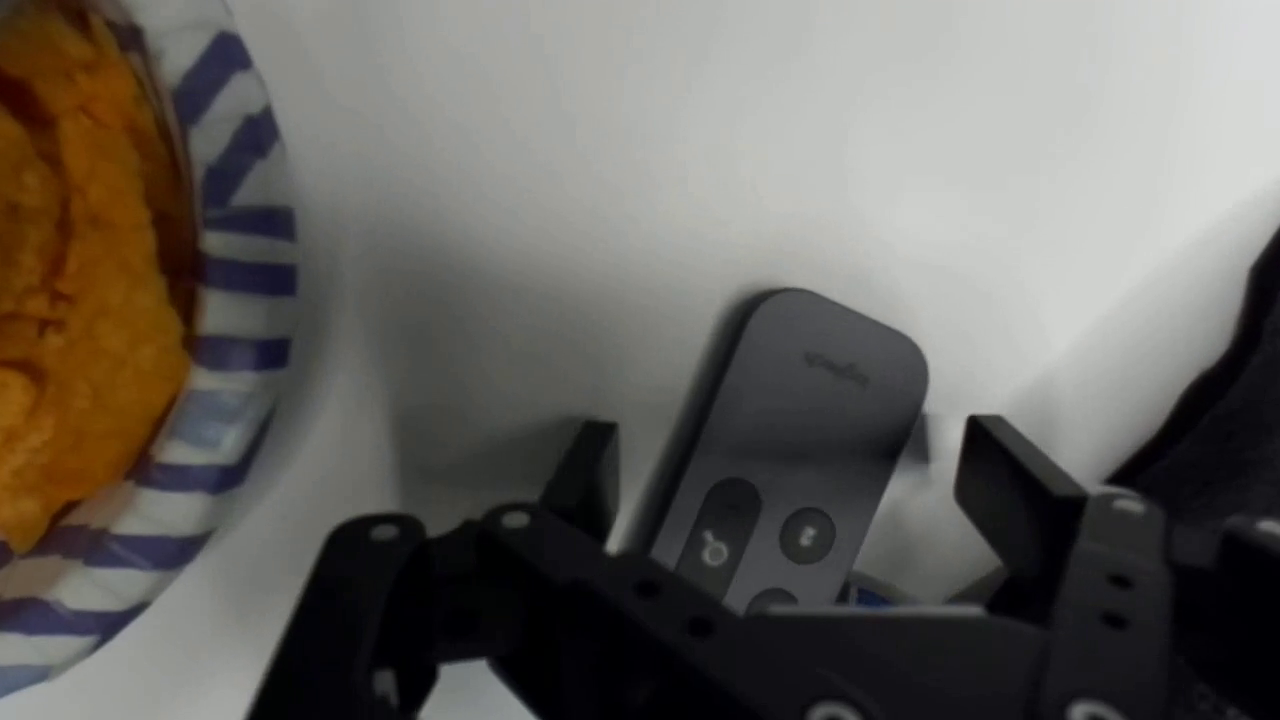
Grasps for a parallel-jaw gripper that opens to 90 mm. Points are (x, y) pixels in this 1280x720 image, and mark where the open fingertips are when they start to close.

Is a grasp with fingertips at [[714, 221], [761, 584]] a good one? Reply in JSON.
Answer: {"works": false, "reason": "finger_hits_object"}

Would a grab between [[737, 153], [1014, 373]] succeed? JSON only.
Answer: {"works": false, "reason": "misses"}

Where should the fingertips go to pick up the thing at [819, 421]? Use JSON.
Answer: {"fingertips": [[653, 389], [910, 493]]}

